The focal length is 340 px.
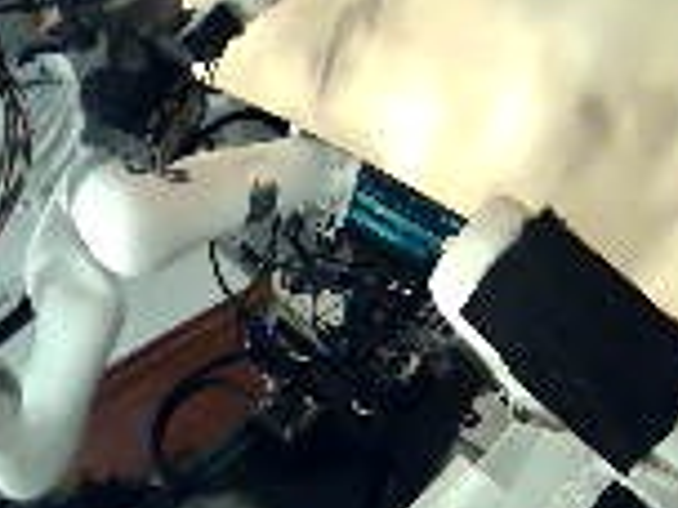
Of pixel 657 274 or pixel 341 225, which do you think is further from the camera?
pixel 341 225

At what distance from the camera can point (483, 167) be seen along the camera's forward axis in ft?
1.007

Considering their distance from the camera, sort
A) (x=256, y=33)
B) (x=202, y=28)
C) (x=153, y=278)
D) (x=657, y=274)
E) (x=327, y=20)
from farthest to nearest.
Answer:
(x=153, y=278) > (x=256, y=33) > (x=327, y=20) > (x=657, y=274) > (x=202, y=28)

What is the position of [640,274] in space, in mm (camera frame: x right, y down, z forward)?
(275, 17, 236)

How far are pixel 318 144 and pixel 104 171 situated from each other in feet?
0.854

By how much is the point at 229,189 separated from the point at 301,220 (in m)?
0.210

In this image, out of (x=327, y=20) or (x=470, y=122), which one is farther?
(x=327, y=20)

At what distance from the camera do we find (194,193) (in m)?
0.321

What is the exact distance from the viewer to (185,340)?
5.169 feet

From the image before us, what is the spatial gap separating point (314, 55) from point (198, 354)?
153.1cm

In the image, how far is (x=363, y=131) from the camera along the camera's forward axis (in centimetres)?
38.2

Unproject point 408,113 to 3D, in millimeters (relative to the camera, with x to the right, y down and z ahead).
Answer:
(71, -150, 338)

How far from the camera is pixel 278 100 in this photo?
0.448m

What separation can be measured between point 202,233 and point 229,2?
0.728 feet

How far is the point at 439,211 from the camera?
0.412 meters

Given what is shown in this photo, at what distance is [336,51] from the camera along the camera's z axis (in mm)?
362

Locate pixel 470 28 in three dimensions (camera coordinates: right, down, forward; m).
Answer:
(0.117, -0.212, 0.263)

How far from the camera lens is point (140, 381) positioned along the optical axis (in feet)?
4.451

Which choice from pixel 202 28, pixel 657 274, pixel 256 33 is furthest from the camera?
pixel 256 33

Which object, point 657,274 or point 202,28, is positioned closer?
point 202,28

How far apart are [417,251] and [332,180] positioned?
5.96 inches

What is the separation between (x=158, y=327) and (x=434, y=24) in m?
1.726

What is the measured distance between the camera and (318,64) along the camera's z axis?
15.17 inches
